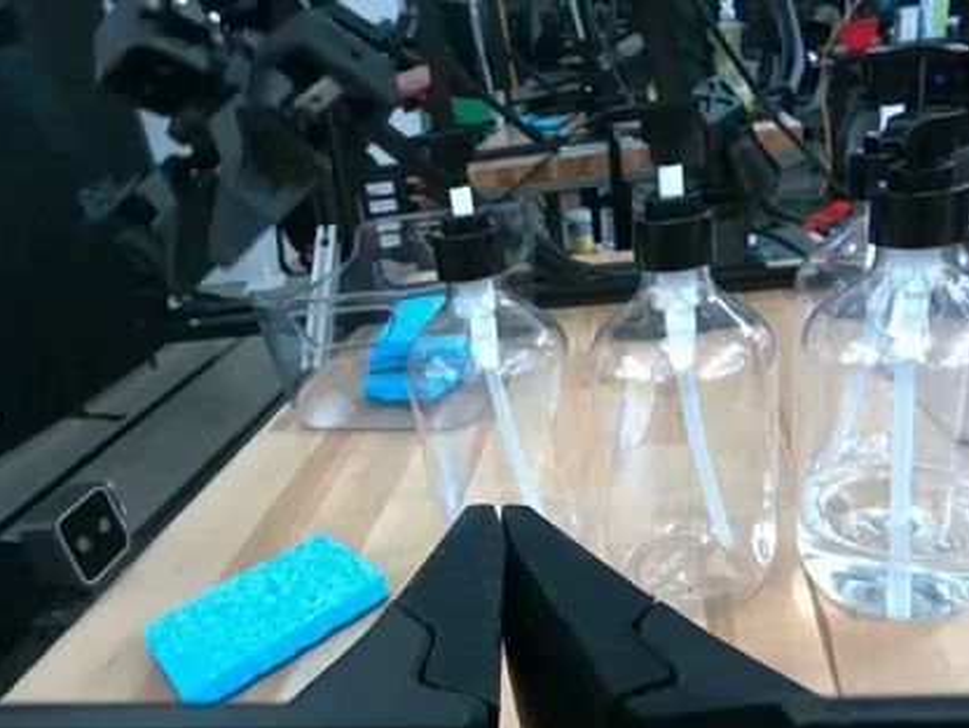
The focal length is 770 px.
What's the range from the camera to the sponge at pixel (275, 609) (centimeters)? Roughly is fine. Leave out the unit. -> 35
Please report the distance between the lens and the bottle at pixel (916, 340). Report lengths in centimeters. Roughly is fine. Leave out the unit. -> 26
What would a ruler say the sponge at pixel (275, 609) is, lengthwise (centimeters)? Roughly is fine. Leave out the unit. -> 10
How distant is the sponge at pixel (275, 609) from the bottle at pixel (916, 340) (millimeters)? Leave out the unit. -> 283
